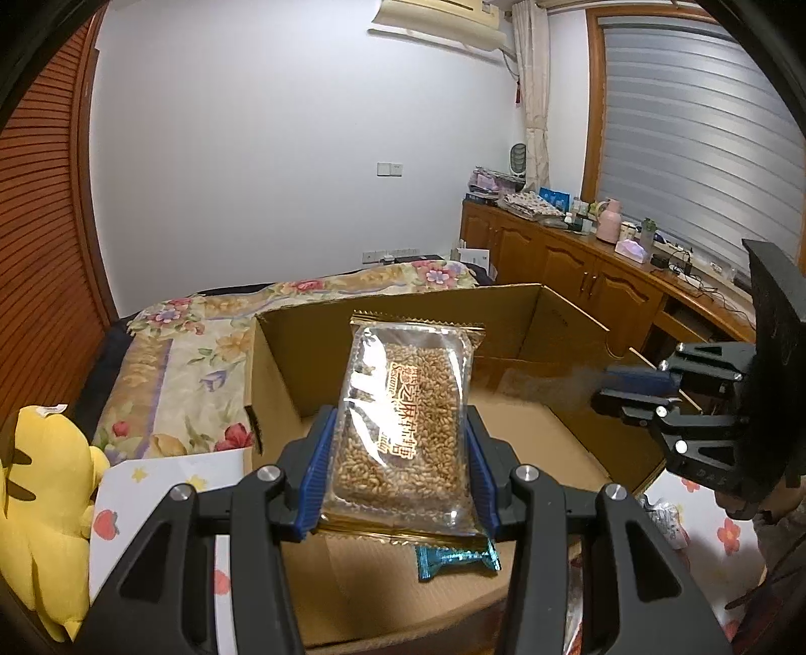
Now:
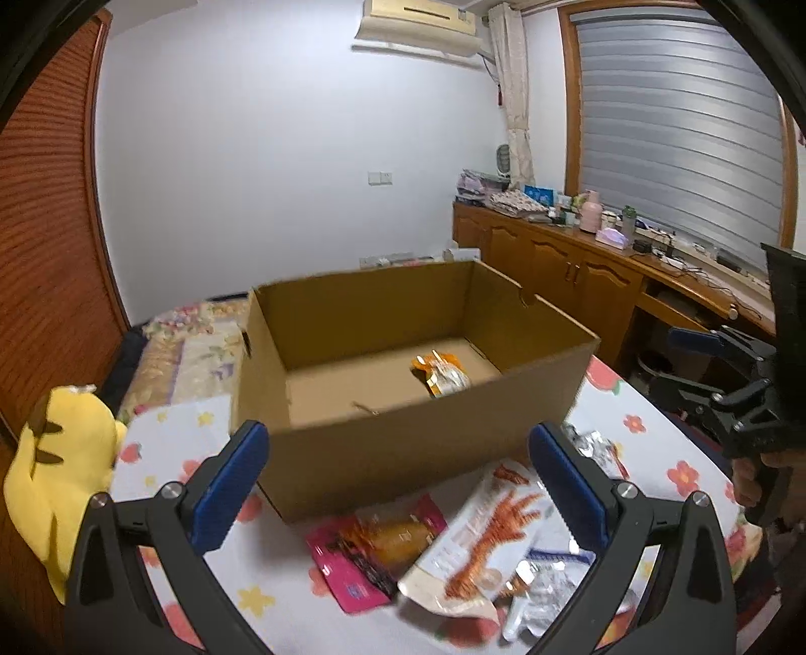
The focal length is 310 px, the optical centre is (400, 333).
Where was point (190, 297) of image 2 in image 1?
[182, 285]
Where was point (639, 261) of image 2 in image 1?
[659, 278]
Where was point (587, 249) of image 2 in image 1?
[606, 260]
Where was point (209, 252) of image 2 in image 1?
[204, 239]
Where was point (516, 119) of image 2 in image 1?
[535, 119]
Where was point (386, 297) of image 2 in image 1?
hidden
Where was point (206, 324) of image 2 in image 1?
[196, 321]
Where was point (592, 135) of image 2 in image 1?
[613, 141]
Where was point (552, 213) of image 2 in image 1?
[568, 218]
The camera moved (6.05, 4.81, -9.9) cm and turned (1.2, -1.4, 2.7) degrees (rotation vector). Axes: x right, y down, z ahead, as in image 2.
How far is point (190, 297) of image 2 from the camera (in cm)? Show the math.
In image 1: (182, 285)
Lens distortion: too large to triangulate
Depth by eye: about 177.0 cm
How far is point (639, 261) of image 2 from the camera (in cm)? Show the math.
In image 1: (659, 278)
Lens distortion: too large to triangulate
Depth by eye: about 105.5 cm
